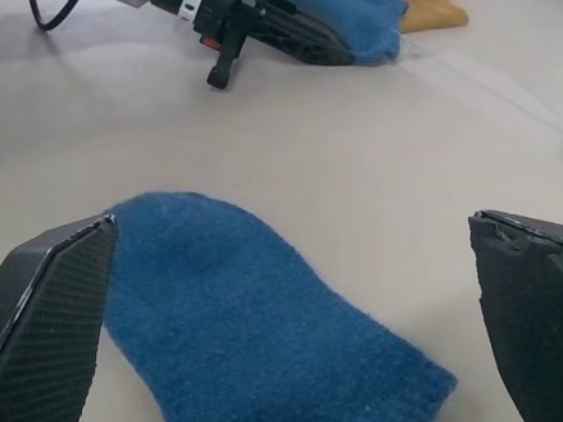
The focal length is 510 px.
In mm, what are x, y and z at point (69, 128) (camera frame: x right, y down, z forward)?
(-113, -44, 259)

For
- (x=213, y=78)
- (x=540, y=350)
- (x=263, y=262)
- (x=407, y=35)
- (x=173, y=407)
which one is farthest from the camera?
(x=407, y=35)

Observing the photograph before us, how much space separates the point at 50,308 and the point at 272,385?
0.11m

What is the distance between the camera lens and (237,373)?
0.17m

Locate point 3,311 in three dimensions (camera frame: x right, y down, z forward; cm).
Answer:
(-3.6, 1.3, 6.3)

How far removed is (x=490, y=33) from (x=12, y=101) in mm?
346

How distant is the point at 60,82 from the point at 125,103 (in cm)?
4.7

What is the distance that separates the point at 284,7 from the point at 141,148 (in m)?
0.13

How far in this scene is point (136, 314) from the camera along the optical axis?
0.18 m

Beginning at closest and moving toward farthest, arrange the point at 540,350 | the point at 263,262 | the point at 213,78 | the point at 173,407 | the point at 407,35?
the point at 540,350 < the point at 173,407 < the point at 263,262 < the point at 213,78 < the point at 407,35

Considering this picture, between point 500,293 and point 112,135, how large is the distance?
21.7cm

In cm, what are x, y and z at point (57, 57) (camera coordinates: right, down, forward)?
(-14.6, -10.0, 31.1)

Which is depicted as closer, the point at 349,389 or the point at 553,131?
the point at 349,389

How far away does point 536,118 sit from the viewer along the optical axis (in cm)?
30.6

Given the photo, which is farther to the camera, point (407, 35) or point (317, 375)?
point (407, 35)

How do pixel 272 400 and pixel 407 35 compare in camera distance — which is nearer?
pixel 272 400

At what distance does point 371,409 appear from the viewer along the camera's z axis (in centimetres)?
16.2

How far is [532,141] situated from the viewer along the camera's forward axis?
0.29m

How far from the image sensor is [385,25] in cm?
34.9

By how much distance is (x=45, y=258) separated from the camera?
7.2cm

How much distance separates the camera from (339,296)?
194 millimetres

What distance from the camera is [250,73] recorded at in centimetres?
31.8

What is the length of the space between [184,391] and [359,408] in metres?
0.06
